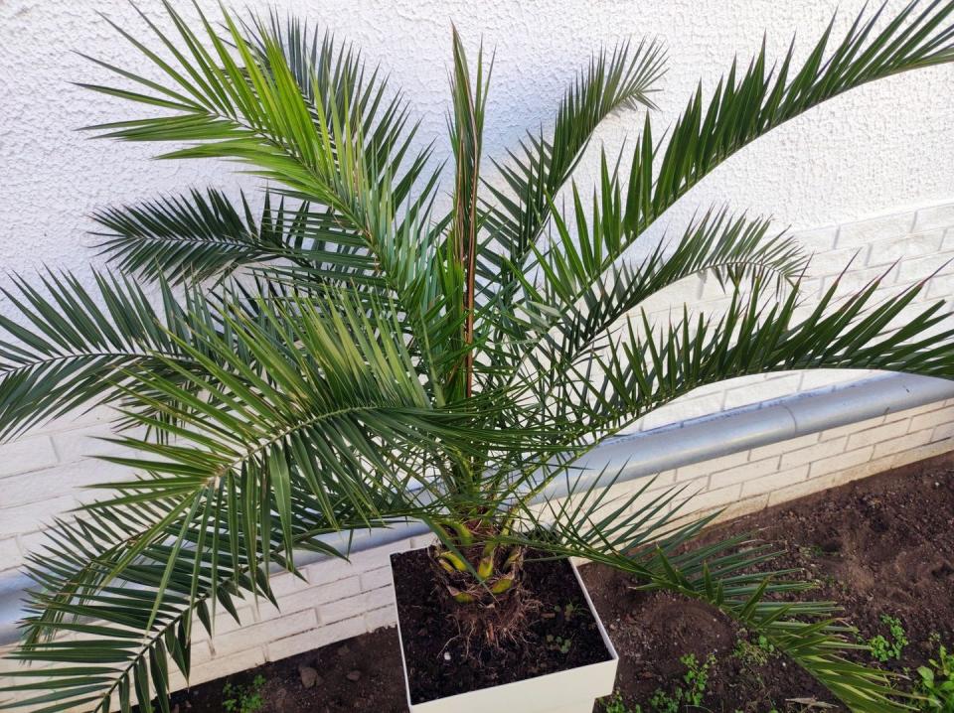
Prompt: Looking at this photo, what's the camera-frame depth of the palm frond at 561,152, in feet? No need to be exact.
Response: approx. 5 ft

